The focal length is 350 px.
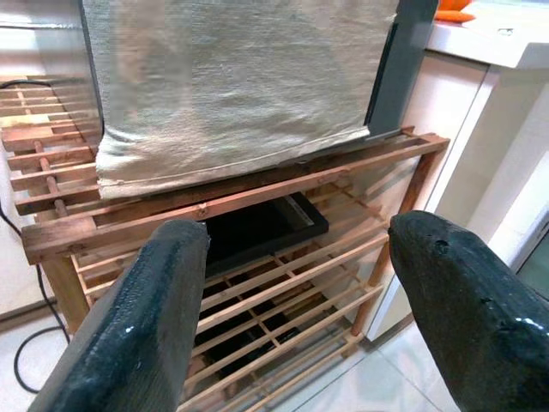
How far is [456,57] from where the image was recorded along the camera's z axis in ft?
1.83

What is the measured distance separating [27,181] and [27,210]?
1.89 inches

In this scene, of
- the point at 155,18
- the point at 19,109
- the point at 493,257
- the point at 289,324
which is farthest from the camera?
the point at 289,324

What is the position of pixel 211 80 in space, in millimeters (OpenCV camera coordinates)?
(-54, -105, 298)

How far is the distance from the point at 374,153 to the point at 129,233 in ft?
1.18

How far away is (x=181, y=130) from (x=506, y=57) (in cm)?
48.4

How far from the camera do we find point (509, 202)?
1003mm

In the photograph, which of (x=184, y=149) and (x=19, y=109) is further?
(x=19, y=109)

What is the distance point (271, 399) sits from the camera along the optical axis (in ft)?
2.58

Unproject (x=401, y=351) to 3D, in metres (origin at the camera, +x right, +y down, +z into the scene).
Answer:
(0.363, 0.426, 0.968)

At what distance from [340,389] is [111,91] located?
877 mm

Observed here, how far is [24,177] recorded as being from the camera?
35.0 cm

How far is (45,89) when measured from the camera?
0.59 m

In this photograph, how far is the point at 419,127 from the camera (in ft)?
2.08

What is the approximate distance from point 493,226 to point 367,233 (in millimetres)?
600

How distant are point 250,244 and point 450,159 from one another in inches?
15.27

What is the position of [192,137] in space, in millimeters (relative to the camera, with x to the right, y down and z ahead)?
(-73, -57, 311)

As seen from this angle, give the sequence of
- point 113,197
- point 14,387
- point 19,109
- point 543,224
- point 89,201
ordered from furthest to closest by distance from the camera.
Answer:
1. point 543,224
2. point 14,387
3. point 19,109
4. point 89,201
5. point 113,197

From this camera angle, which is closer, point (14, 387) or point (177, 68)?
point (177, 68)

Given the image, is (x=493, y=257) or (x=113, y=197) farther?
(x=113, y=197)

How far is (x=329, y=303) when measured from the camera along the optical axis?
0.76m

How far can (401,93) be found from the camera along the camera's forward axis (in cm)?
49.7

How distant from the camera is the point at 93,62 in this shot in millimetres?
256
